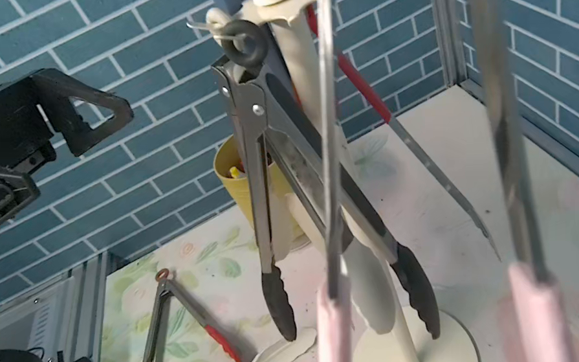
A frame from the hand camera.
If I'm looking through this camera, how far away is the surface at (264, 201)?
Depth: 10.7 in.

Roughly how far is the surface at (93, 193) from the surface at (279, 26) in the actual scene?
25.6 in

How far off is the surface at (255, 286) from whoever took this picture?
About 25.6 in.

